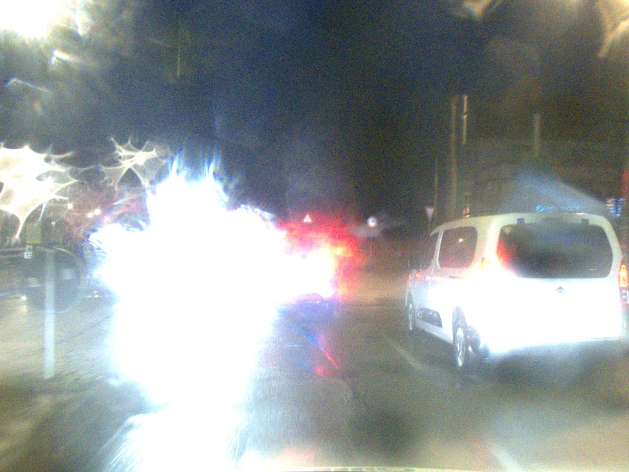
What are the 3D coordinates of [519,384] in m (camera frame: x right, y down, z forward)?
(2.00, 1.38, 6.16)

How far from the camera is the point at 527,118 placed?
1733 inches

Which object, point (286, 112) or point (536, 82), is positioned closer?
point (536, 82)

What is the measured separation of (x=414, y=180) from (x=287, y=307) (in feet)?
70.6

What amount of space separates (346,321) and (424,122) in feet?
95.2

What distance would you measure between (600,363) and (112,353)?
6.83 meters

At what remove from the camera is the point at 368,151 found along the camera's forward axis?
3597cm

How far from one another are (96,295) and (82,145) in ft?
124

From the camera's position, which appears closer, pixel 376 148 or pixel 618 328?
pixel 618 328

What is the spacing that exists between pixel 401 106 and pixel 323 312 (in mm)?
27053

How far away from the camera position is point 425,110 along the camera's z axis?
37.8 metres

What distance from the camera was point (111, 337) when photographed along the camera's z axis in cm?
1129

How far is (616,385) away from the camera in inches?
240

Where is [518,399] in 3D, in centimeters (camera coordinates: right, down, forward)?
(200, 152, 617)

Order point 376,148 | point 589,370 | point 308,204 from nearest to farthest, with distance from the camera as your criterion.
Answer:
point 589,370, point 376,148, point 308,204

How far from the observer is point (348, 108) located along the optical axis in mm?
36617

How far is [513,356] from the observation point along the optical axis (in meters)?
6.19

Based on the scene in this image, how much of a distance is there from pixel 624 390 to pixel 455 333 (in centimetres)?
200

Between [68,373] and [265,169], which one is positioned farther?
[265,169]

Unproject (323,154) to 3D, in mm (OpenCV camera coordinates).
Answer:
(565, -4693, 38449)

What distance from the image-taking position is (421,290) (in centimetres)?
974

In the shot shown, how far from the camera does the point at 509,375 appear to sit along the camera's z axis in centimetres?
613

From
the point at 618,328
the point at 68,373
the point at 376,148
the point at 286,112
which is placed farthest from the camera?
the point at 286,112
